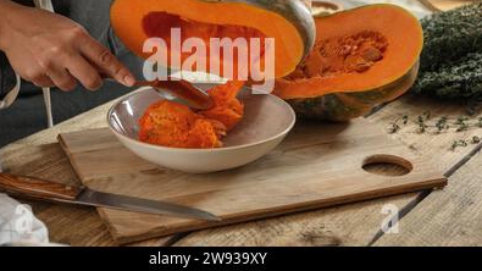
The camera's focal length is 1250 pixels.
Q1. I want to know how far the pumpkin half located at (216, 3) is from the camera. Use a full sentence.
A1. Relative to the camera, the pumpkin half located at (216, 3) sits at a depth of 1.37 m.

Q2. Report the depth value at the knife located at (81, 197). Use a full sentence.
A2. The camera is separated from the knife located at (81, 197) by 1.31 m.

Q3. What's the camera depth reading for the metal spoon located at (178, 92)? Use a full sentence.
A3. The range from the camera to the metal spoon located at (178, 92) is 1.40 m.

